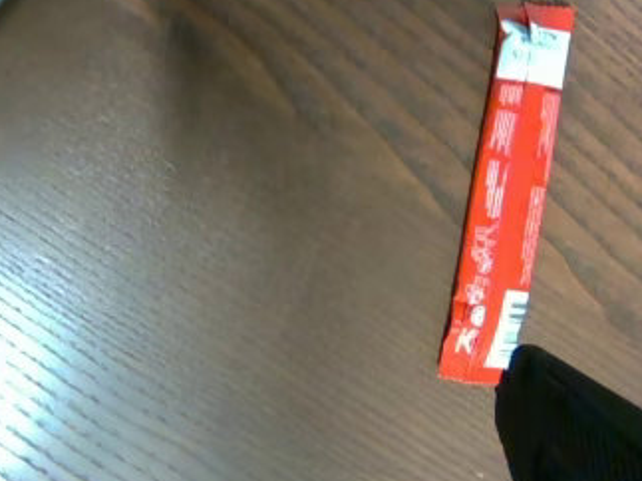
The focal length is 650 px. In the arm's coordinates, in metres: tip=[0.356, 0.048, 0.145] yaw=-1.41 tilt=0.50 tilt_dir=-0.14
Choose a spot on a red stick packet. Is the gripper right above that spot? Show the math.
Red stick packet: pixel (535, 24)
Going straight down, the gripper lands at: (164, 247)
Offset right in the image ≈ 0.149 m
Offset up in the image ≈ 0.091 m
Image right, in the arm's axes = (cos(yaw), sin(yaw)) = (cos(-1.41), sin(-1.41)) = (0.160, -0.987)
Image up, in the arm's axes = (-sin(yaw), cos(yaw)) = (0.987, 0.160)
Move = offset right * image right + offset up * image up = 0.149 * (0.160, -0.987) + 0.091 * (0.987, 0.160) = (0.114, -0.133) m
New position = tip + move = (0.356, 0.048) + (0.114, -0.133) = (0.470, -0.085) m
Length of the move = sqrt(0.114^2 + (-0.133)^2) = 0.175 m
Lined up (within 0.02 m)? 0.175 >= 0.02, so no
